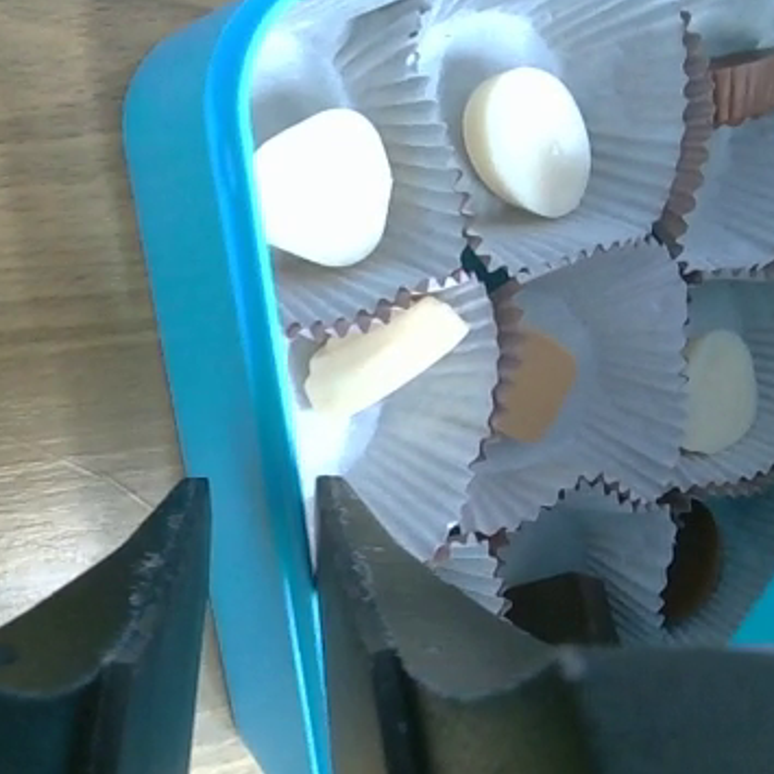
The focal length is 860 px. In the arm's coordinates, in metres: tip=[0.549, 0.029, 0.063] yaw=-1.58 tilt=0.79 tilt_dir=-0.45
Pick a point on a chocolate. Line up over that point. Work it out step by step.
Chocolate: at (748, 79)
Spot straight below the gripper: (255, 489)
Gap right in the picture: about 0.129 m
Gap up in the picture: about 0.078 m
Picture right, in the arm's axes = (cos(yaw), sin(yaw)) = (cos(-1.58), sin(-1.58)) = (-0.009, -1.000)
Picture up, in the arm's axes = (-sin(yaw), cos(yaw)) = (1.000, -0.009)
Move = gap right * picture right + gap up * picture up = 0.129 * (-0.009, -1.000) + 0.078 * (1.000, -0.009) = (0.077, -0.130) m
New position = tip + move = (0.549, 0.029) + (0.077, -0.130) = (0.626, -0.101) m
Length of the move = sqrt(0.077^2 + (-0.130)^2) = 0.151 m
Lined up already (within 0.02 m)? 0.151 >= 0.02, so no
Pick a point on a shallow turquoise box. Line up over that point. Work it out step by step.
Shallow turquoise box: at (230, 402)
Spot straight below the gripper: (255, 489)
Gap right in the picture: about -0.004 m
Gap up in the picture: about 0.016 m
Picture right, in the arm's axes = (cos(yaw), sin(yaw)) = (cos(-1.58), sin(-1.58)) = (-0.009, -1.000)
Picture up, in the arm's axes = (-sin(yaw), cos(yaw)) = (1.000, -0.009)
Move = gap right * picture right + gap up * picture up = -0.004 * (-0.009, -1.000) + 0.016 * (1.000, -0.009) = (0.016, 0.004) m
New position = tip + move = (0.549, 0.029) + (0.016, 0.004) = (0.565, 0.033) m
Length of the move = sqrt(0.016^2 + 0.004^2) = 0.016 m
Lined up already (within 0.02 m)? 0.016 < 0.02, so yes
